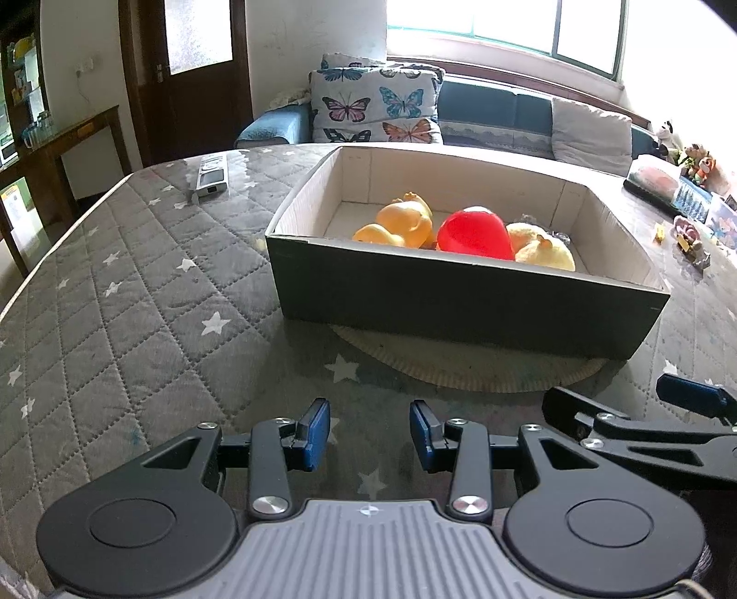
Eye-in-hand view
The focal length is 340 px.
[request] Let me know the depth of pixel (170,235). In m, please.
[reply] roughly 0.335 m
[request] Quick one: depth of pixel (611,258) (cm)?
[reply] roughly 25.4 cm
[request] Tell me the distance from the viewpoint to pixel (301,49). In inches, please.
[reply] roughly 55.2 in
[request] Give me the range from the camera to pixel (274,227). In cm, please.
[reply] roughly 20.3 cm
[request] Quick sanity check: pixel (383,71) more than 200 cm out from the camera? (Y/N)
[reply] N
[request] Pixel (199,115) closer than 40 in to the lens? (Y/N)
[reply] N
